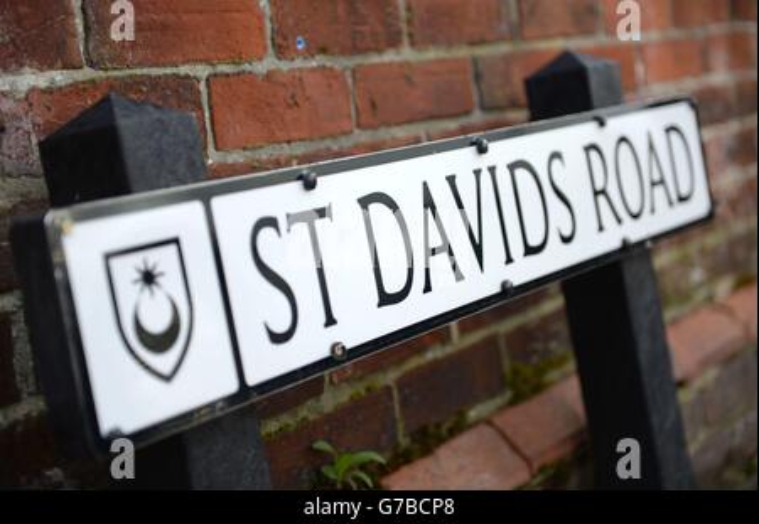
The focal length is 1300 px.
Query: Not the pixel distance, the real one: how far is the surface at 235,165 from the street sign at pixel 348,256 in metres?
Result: Approximately 0.25 metres.
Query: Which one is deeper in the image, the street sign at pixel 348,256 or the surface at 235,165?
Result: The surface at 235,165.
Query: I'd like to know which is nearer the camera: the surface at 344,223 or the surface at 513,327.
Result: The surface at 344,223.
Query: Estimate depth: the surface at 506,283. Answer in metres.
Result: Approximately 1.35 metres.
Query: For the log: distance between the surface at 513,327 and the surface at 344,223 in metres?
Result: Approximately 0.63 metres.
